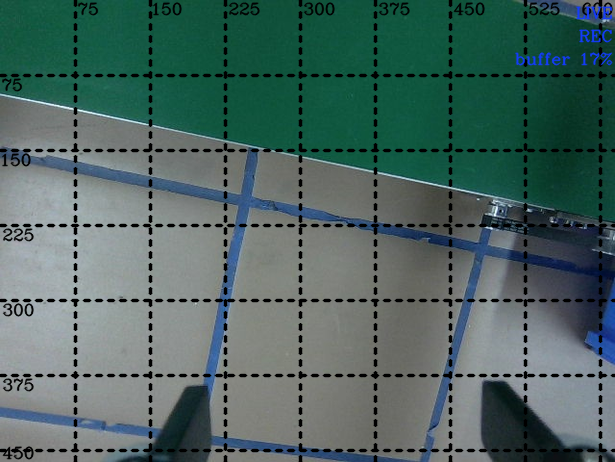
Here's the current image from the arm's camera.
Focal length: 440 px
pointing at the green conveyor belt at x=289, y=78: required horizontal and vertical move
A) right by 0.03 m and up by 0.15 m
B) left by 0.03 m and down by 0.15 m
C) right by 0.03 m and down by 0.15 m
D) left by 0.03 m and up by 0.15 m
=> D
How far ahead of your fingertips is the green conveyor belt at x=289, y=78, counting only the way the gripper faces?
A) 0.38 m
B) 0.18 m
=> B
